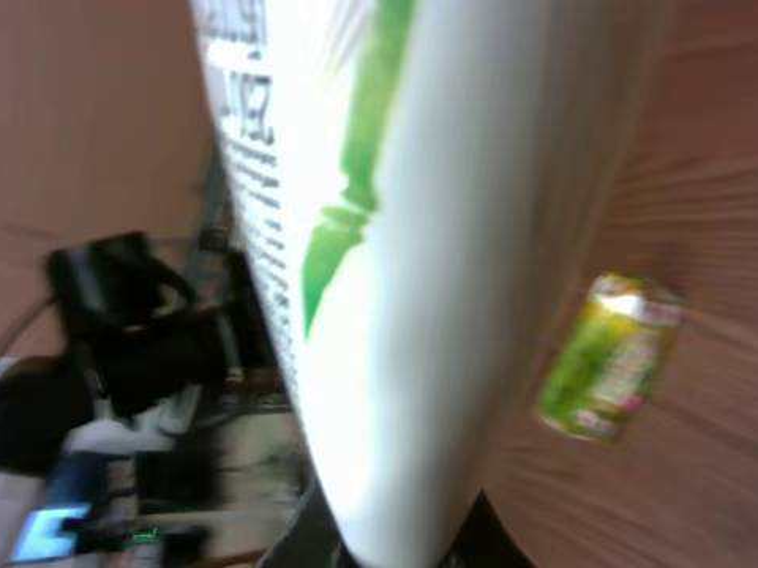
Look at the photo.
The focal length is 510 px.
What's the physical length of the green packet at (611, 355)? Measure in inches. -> Around 5.2 in long.
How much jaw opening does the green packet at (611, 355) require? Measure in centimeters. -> Approximately 7.2 cm.
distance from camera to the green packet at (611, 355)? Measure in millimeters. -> Roughly 393 mm from the viewpoint.
